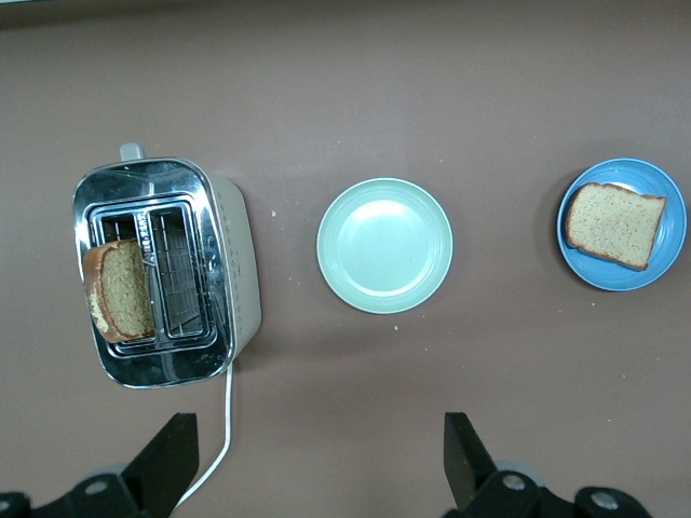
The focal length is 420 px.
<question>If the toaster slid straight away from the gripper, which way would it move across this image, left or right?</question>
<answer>left</answer>
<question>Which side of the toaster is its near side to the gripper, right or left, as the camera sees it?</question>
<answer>right</answer>
